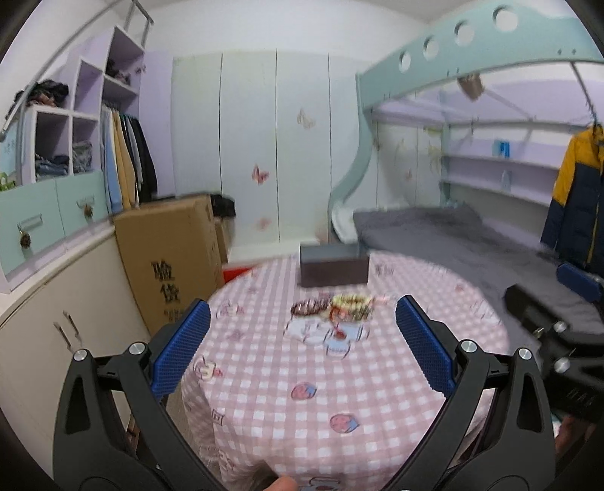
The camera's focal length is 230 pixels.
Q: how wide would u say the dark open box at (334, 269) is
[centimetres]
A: 14.0 centimetres
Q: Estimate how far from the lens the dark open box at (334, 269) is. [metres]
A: 0.458 metres
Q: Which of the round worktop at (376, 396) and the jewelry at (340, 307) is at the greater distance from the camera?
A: the jewelry
